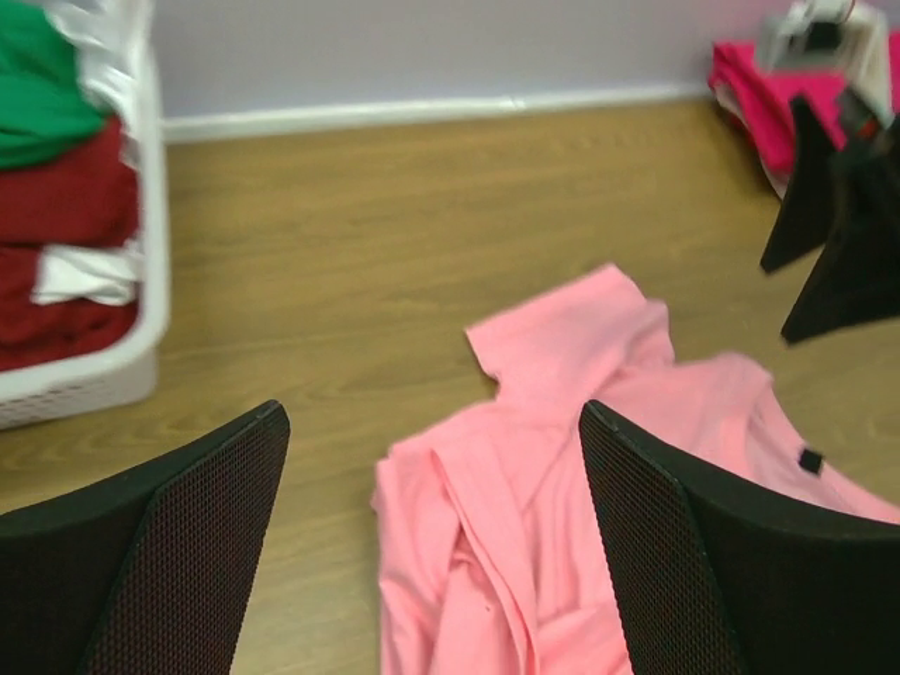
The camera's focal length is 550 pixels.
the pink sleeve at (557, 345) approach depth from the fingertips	8 in.
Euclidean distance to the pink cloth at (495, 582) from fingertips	8 in.
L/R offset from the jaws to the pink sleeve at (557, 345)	Right 4 in.
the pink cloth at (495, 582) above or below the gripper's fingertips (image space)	Below.
